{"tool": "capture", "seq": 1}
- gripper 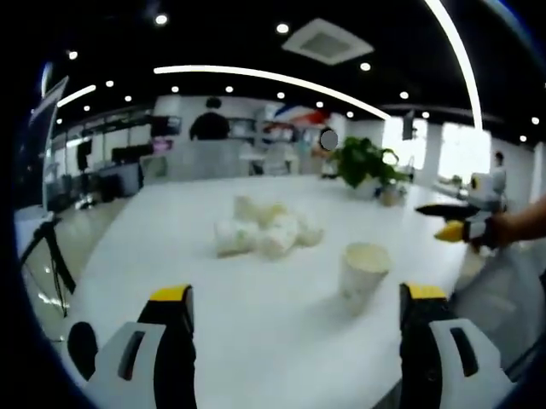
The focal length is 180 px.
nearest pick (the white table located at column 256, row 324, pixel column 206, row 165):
white table located at column 256, row 324
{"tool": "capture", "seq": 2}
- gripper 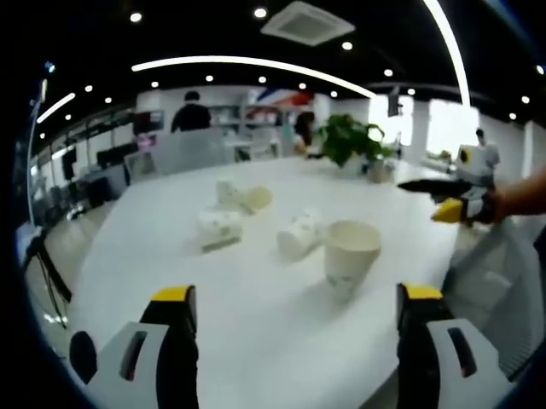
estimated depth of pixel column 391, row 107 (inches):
69.0
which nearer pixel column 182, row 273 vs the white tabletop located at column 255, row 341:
white tabletop located at column 255, row 341
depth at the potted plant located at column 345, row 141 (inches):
29.1
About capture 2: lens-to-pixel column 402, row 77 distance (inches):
126.7
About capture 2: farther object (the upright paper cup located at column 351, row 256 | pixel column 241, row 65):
pixel column 241, row 65
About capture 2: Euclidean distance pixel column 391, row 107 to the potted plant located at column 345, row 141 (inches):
67.4
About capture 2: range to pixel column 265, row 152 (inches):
117.4
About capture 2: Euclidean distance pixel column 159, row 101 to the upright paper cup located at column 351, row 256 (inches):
219.7
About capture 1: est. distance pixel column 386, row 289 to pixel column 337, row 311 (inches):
4.4
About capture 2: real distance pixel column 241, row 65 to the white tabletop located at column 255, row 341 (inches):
234.5
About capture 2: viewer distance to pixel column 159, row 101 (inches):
127.5
